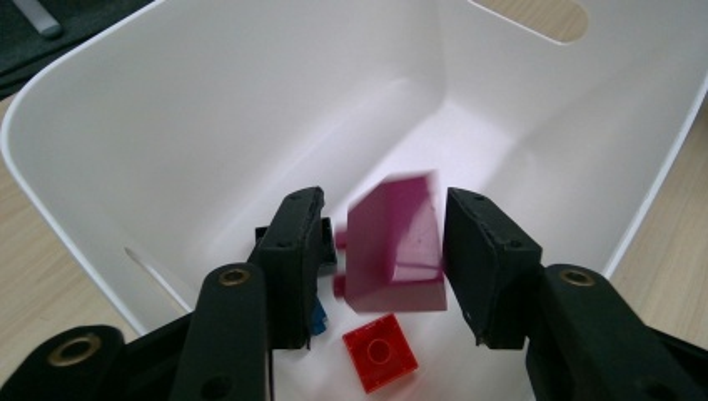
Estimate how far from the lens the spot at pixel [256, 268] is.
=> 7.2 cm
Seen from the camera, which is farther off, the spot at pixel [369, 177] or the spot at pixel [194, 172]?
=> The spot at pixel [369, 177]
The spot at pixel [264, 81] — depth?
=> 21.5 cm
Estimate the camera's range to the spot at pixel [80, 97].
=> 13.6 cm
